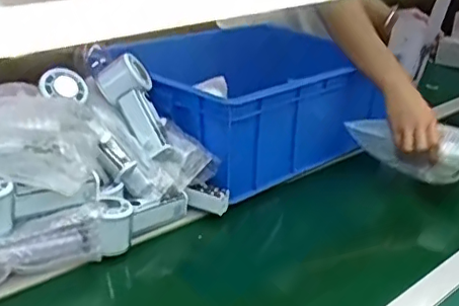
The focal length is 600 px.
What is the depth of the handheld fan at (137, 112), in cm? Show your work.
Edge pixels: (106, 66), (171, 150)
Physical size ≈ 15.1 cm
Size in the image = sqrt((171 - 106)^2 + (150 - 66)^2) = 106 px
Distance = focal length * physical size / size in the image = 600 * 15.1 / 106 = 85.5 cm
